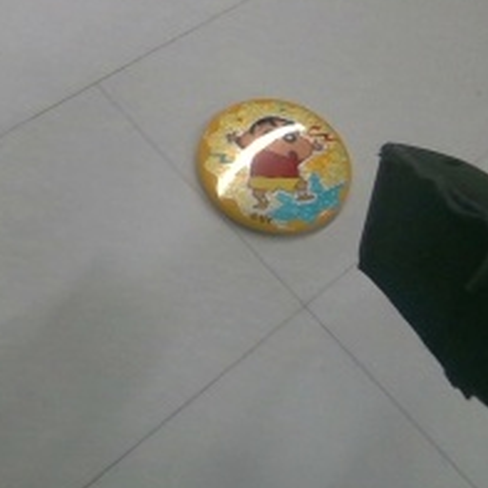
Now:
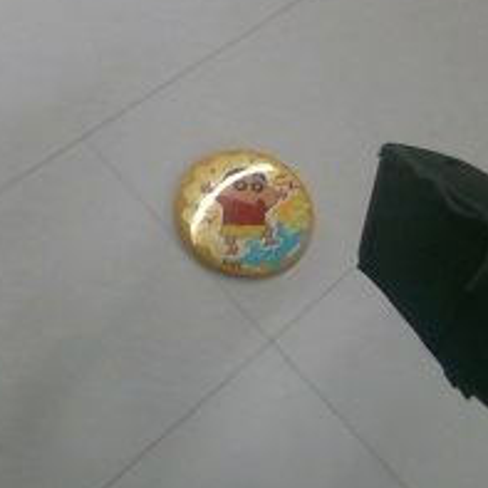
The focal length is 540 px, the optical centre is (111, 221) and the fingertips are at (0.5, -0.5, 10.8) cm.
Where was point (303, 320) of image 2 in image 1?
[340, 283]
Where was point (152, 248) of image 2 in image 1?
[170, 201]
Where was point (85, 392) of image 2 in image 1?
[94, 356]
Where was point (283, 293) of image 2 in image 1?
[318, 253]
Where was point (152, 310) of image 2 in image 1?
[170, 268]
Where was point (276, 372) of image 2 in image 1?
[309, 340]
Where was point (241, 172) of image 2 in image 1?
[271, 121]
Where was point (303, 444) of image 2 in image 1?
[340, 420]
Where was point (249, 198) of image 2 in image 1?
[280, 149]
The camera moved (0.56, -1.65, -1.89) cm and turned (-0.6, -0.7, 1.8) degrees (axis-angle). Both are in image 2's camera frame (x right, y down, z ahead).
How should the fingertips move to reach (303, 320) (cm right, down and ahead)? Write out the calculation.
In image 1: (340, 283)
Lens distortion: small
Without the rotation = (340, 283) rotated by (0.6, 0.7, -1.8) degrees = (349, 270)
Shift in y = 270 - 320 = -50 px
Pixels from centre = 270 - 221 = 49 px
Depth = (focal length × move down - pixels from centre × move ahead) / shift = (540 × (-1.65) - 49 × (-1.89)) / (-50) = (-891 - (-92.61)) / (-50) = -798.39 / (-50) = 16.0 cm
Right of the camera = (x - centre x) × depth / focal length = (303 - 111) × 16.0 / 540 = 5.7 cm
Down from the camera = (y - centre y) × depth / focal length = (320 - 221) × 16.0 / 540 = 2.9 cm
Offset = (right, down, depth) - fingertips = (5.7, 2.9, 16.0) - (0.5, -0.5, 10.8) = (5.2, 3.4, 5.2) cm
If I closed now, would that point be between the fingertips? no
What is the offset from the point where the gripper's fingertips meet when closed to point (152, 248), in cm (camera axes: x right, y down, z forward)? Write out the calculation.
In image 1: (170, 201)
Lens distortion: small
Without the rotation = (170, 201) rotated by (0.6, 0.7, -1.8) degrees = (176, 193)
Shift in y = 193 - 248 = -55 px
Pixels from centre = 193 - 221 = -28 px
Depth = (focal length × move down - pixels from centre × move ahead) / shift = (540 × (-1.65) - (-28) × (-1.89)) / (-55) = (-891 - 52.92) / (-55) = -943.92 / (-55) = 17.2 cm
Right of the camera = (x - centre x) × depth / focal length = (152 - 111) × 17.2 / 540 = 1.3 cm
Down from the camera = (y - centre y) × depth / focal length = (248 - 221) × 17.2 / 540 = 0.9 cm
Offset = (right, down, depth) - fingertips = (1.3, 0.9, 17.2) - (0.5, -0.5, 10.8) = (0.8, 1.4, 6.4) cm
If I closed now, would that point be between the fingertips? no
